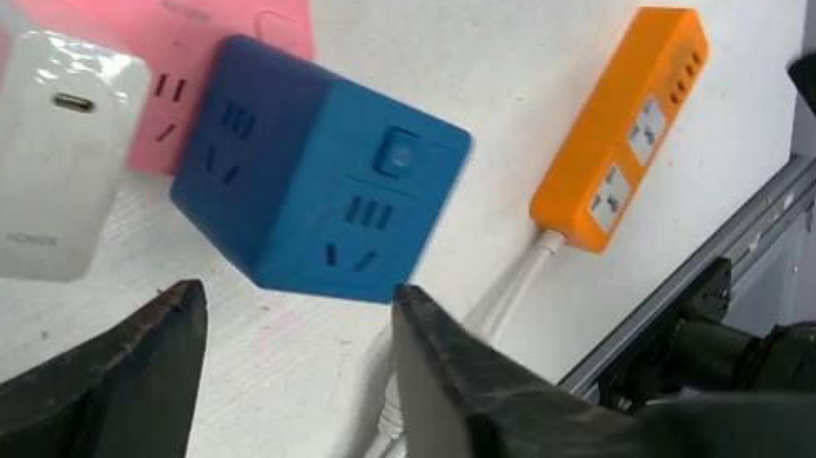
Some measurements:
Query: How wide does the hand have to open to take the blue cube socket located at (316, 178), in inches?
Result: It measures about 3 inches.
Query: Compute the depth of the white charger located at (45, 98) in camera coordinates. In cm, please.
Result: Maybe 13 centimetres.
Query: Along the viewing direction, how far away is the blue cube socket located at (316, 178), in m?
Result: 0.17 metres.
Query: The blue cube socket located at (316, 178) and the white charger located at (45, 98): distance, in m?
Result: Just about 0.07 metres.
